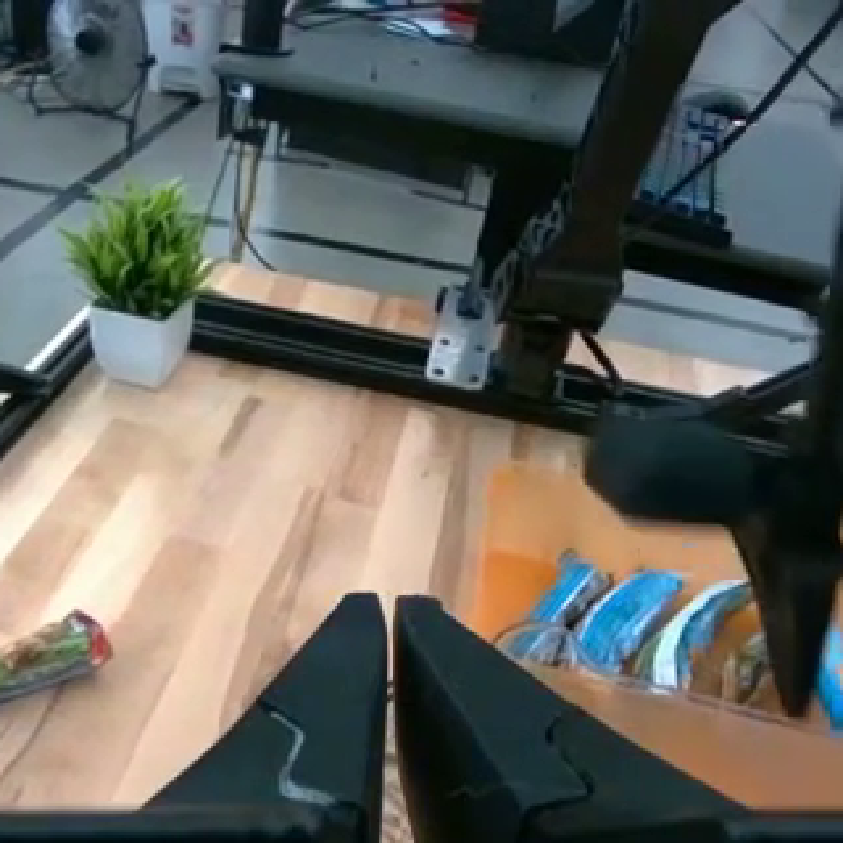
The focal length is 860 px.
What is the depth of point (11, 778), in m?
0.42
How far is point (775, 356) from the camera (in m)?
2.47
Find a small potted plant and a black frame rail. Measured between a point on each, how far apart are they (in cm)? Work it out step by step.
Small potted plant: at (135, 251), depth ≈ 63.0 cm
Black frame rail: at (317, 346), depth ≈ 75.6 cm
Difference in the image plane ≈ 14.4 cm
Depth difference = 75.6 - 63.0 = 12.6 cm
Distance = √(difference in the image plane² + depth difference²) = √(14.4² + 12.6²) = 19.1 cm
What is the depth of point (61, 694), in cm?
46.5
